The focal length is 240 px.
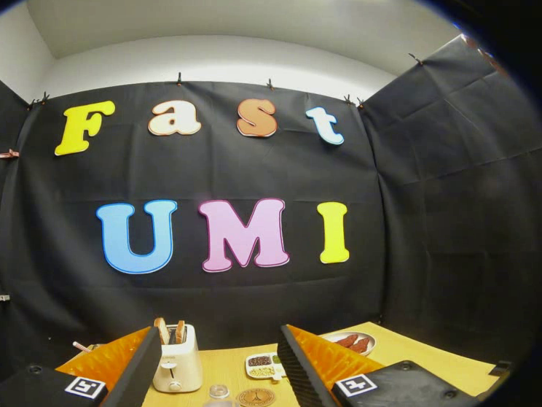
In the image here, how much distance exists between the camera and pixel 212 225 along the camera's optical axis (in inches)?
33.77

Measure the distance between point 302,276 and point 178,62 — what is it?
59.88 inches

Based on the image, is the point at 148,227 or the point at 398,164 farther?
the point at 398,164

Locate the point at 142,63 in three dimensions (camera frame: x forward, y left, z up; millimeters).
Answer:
(1067, 704, 1028)

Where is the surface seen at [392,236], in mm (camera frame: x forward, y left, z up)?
(1156, -660, -177)

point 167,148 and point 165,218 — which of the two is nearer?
point 165,218

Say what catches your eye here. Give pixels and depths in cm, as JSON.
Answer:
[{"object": "snack tray", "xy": [262, 367], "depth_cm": 47.7}]

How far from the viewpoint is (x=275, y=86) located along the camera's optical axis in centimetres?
130.9

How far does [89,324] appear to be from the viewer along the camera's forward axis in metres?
0.561

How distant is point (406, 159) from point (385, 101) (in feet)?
1.567

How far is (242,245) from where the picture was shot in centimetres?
87.5

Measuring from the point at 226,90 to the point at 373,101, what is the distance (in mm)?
959

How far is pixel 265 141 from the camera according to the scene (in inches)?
42.60

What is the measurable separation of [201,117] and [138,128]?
0.293 meters

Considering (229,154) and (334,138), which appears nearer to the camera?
(229,154)

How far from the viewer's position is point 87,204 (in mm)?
703

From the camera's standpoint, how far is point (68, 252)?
0.619 metres

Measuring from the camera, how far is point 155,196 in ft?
2.679
